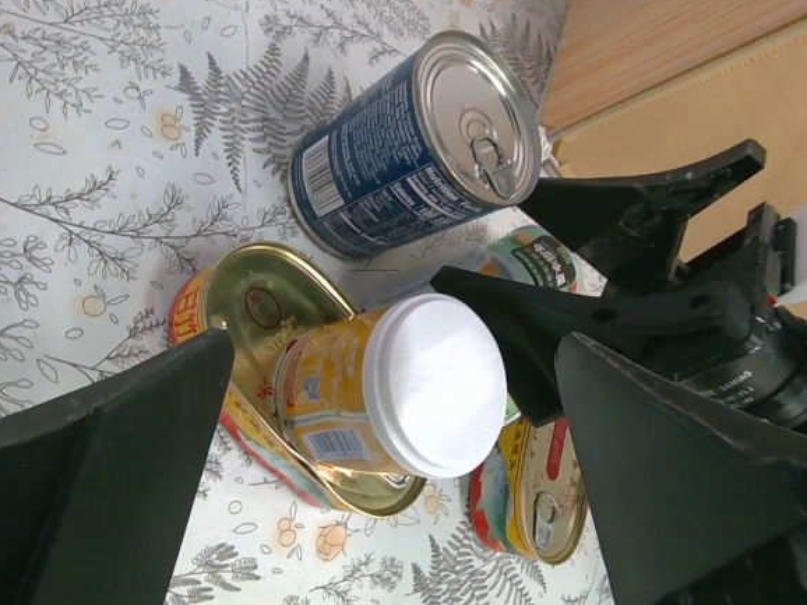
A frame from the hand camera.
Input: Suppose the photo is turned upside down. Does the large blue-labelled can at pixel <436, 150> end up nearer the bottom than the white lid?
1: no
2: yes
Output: 2
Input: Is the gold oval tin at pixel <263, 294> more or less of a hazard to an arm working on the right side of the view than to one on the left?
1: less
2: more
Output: 1
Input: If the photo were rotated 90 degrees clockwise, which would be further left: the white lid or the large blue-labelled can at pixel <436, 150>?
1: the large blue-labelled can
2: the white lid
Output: 2
